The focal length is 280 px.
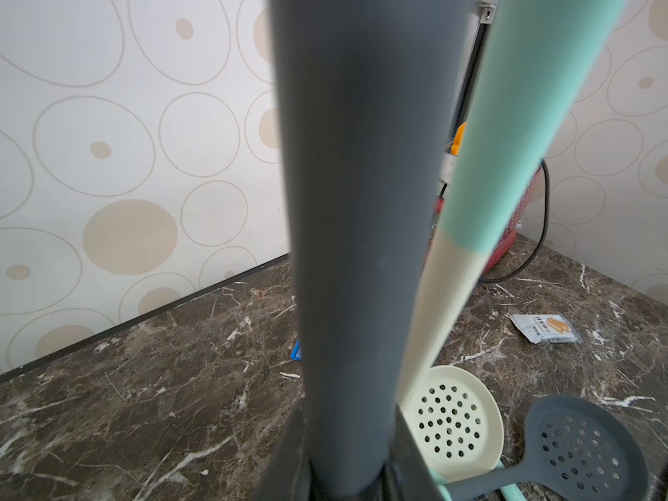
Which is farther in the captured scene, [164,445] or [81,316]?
[81,316]

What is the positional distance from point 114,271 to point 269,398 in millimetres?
266

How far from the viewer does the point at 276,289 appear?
1.534 feet

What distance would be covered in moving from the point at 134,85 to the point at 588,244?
2.892 ft

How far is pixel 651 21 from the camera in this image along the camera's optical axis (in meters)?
0.461

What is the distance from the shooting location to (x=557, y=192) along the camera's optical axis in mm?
644

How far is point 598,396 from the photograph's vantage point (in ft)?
1.190

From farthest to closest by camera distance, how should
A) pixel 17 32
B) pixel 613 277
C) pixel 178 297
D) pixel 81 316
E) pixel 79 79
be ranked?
1. pixel 613 277
2. pixel 178 297
3. pixel 81 316
4. pixel 79 79
5. pixel 17 32

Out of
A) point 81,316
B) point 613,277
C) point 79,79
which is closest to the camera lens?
point 79,79

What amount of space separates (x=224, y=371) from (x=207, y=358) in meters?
0.031

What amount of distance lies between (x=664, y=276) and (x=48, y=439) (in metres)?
1.001

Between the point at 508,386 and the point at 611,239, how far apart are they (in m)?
0.484

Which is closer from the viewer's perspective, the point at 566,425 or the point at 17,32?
the point at 17,32

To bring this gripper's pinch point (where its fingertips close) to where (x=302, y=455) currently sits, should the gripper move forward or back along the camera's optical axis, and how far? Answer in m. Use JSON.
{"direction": "back", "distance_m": 0.029}

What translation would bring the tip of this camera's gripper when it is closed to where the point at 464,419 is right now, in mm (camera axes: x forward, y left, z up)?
(208, -140, -124)

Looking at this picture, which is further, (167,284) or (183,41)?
(167,284)

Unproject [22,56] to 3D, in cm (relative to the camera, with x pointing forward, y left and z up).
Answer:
(25.9, 27.6, 16.2)

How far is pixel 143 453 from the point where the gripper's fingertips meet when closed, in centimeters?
30.1

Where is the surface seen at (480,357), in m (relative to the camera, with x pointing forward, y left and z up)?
(0.395, -0.211, -0.144)

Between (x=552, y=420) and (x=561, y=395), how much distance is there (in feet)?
0.097

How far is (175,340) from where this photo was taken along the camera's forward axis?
0.383 m

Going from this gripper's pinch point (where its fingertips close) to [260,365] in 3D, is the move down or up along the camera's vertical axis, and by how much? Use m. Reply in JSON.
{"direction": "down", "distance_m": 0.088}

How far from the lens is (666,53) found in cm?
45.9

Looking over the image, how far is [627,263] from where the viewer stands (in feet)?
1.919

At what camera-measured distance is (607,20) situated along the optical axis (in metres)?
0.039

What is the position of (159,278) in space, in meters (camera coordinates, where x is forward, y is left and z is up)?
(0.436, 0.263, -0.040)

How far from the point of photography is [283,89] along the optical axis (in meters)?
0.033
